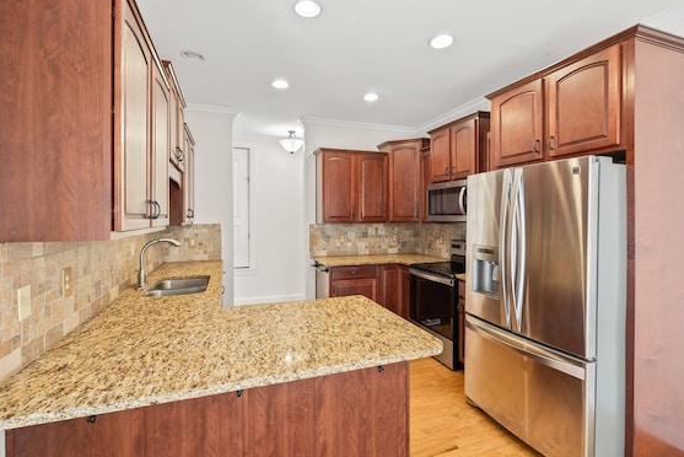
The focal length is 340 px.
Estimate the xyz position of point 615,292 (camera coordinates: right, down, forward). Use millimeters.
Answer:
(1397, 330, 1718)

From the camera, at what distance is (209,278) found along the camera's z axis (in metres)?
2.93

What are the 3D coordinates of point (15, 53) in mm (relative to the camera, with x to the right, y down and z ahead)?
(-930, -498, 975)

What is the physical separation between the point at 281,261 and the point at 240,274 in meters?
0.67

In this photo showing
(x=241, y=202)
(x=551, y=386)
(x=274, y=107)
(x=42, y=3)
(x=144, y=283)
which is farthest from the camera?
(x=241, y=202)

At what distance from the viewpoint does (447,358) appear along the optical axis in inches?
124

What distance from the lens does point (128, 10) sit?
45.1 inches

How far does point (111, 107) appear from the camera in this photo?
1045 millimetres

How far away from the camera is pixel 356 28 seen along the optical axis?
2.21 meters

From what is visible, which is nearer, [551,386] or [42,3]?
[42,3]

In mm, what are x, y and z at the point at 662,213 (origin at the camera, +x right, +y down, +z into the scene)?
(1689, -80, 1772)

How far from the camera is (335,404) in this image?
1.21 meters

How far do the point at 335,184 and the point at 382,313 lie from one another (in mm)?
2649

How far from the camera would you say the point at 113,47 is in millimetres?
1053

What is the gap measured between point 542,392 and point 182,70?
348 centimetres

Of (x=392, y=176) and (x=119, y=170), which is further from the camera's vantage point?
(x=392, y=176)

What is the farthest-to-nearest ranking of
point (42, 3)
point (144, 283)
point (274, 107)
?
point (274, 107) → point (144, 283) → point (42, 3)

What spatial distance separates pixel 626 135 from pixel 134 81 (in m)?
2.23

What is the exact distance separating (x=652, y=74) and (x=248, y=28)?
2311 mm

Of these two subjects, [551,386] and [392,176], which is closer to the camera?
[551,386]

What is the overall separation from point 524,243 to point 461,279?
1010mm

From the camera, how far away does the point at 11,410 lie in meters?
0.83

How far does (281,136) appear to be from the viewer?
5.22 metres
